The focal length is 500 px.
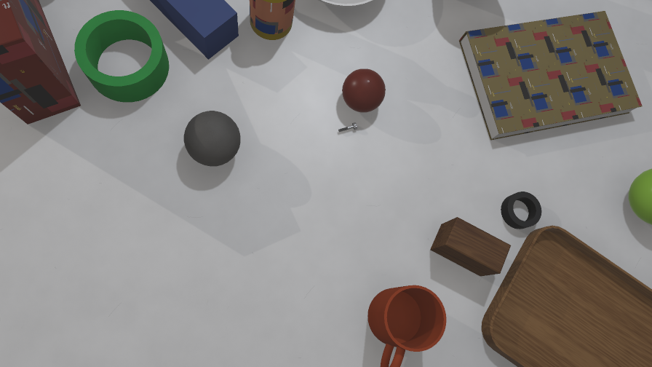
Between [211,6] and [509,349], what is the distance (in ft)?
1.864

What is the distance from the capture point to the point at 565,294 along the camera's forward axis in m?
0.648

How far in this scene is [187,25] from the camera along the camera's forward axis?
2.052 feet

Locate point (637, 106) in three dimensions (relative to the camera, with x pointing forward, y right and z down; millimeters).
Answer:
(706, 443, -109)

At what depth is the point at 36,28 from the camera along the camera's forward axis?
55.3 centimetres

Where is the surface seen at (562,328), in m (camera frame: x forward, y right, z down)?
(0.637, 0.304, 0.186)

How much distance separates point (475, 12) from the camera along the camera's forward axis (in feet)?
2.423

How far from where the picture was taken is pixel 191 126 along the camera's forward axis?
578 mm

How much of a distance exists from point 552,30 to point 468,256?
1.215 ft

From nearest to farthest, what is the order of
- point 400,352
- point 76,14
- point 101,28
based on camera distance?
point 400,352 < point 101,28 < point 76,14

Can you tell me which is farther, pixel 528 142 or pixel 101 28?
pixel 528 142

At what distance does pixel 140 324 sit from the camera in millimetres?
572

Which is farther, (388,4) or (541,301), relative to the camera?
(388,4)

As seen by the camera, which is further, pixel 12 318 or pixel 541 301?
pixel 541 301

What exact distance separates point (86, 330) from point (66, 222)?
12.9 cm

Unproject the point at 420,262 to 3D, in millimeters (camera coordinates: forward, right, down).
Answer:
(635, 121, 101)

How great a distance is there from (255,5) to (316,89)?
0.132m

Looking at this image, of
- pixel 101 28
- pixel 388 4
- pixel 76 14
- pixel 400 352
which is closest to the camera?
pixel 400 352

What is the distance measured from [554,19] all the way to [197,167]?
0.549 m

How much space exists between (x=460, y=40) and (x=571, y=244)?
322 mm

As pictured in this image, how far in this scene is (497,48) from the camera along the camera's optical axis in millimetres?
697

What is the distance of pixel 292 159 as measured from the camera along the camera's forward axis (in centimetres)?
64.5

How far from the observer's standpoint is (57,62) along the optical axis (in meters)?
0.591
